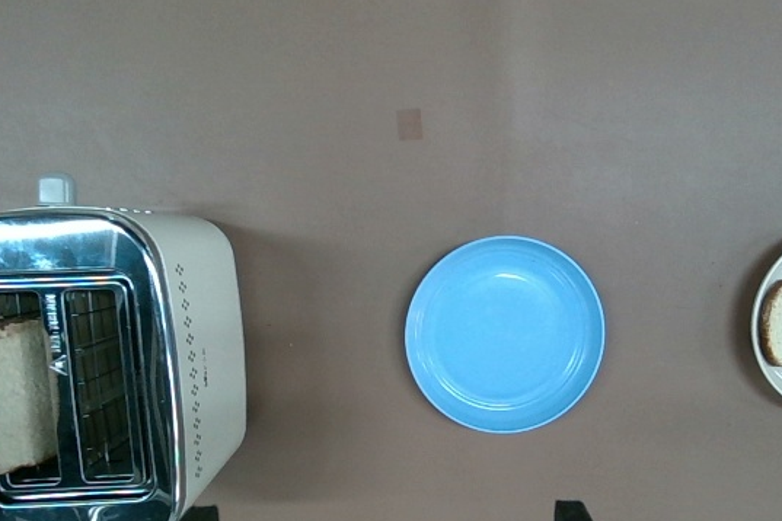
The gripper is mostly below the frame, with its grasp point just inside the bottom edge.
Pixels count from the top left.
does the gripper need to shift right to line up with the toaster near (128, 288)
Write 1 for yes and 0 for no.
0
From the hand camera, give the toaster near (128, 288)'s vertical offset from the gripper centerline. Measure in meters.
0.052m up.
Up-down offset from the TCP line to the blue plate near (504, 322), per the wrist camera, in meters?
Approximately 0.007m up.
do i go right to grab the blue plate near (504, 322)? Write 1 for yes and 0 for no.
1
